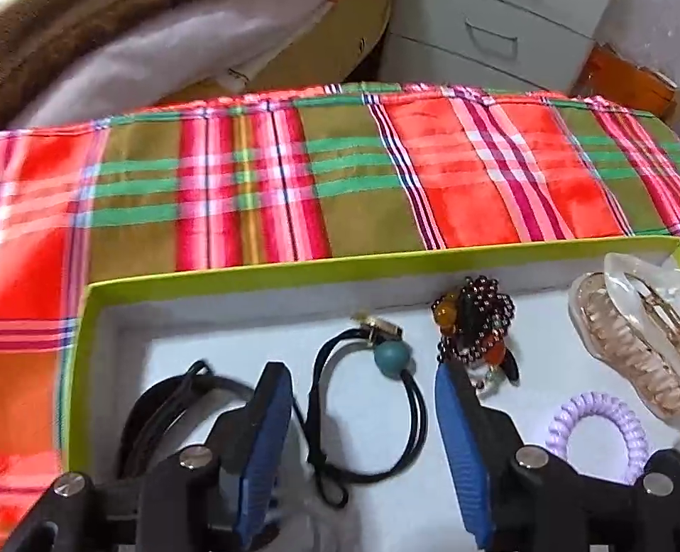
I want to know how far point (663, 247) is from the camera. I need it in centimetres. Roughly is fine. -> 18 centimetres
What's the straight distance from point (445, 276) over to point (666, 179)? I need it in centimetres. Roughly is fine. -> 23 centimetres
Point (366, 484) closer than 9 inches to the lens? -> yes
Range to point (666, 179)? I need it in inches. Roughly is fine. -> 10 inches
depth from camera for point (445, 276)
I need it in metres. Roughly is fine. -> 0.16 metres
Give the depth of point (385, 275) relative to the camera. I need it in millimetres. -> 157 millimetres
